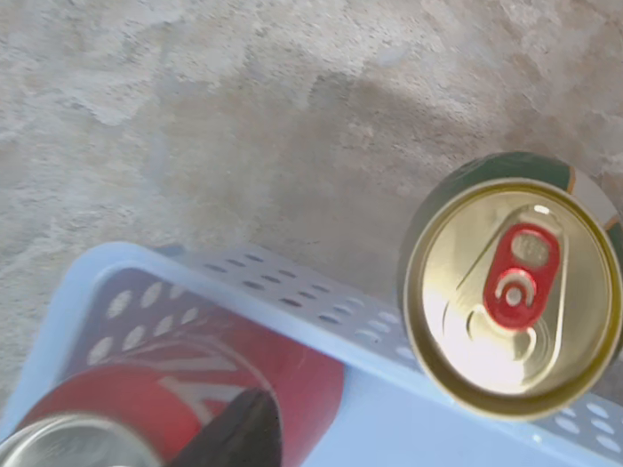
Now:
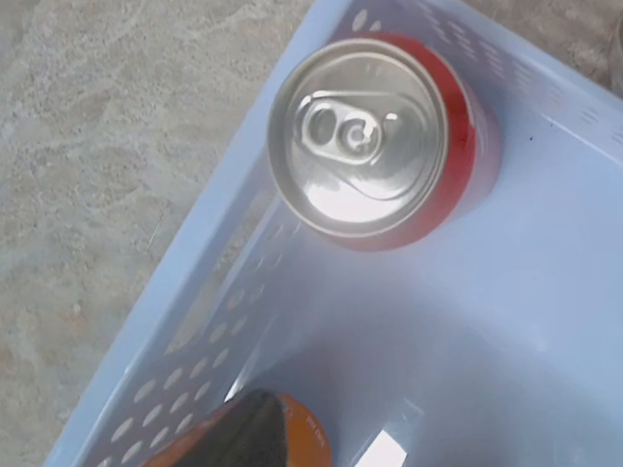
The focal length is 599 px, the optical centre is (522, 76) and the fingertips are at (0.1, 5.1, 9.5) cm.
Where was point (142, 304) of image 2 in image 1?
out of view
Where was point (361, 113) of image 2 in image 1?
out of view
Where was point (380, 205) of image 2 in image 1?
out of view
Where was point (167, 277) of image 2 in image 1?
out of view
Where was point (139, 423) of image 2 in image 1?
out of view
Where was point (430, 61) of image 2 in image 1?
[155, 412]
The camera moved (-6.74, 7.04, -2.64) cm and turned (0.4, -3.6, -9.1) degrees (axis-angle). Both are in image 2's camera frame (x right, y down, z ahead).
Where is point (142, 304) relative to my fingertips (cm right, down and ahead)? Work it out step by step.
In image 1: out of view, so can't triangulate
Estimated depth ≈ 21.0 cm
Right of the camera ≈ -13.3 cm
Down from the camera ≈ 7.4 cm
From the fingertips = (right, down, depth) - fingertips = (-13.3, 7.4, 21.0) - (0.1, 5.1, 9.5) = (-13.4, 2.3, 11.5) cm
Between the fingers? no
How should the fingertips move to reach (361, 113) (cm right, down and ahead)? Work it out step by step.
In image 1: out of view, so can't triangulate
Estimated depth ≈ 17.9 cm
Right of the camera = (x - centre x) * depth / focal length = (361 - 522) * 17.9 / 599 = -4.8 cm
Down from the camera = (y - centre y) * depth / focal length = (113 - 76) * 17.9 / 599 = 1.1 cm
From the fingertips = (right, down, depth) - fingertips = (-4.8, 1.1, 17.9) - (0.1, 5.1, 9.5) = (-4.9, -4.0, 8.4) cm
Between the fingers? no
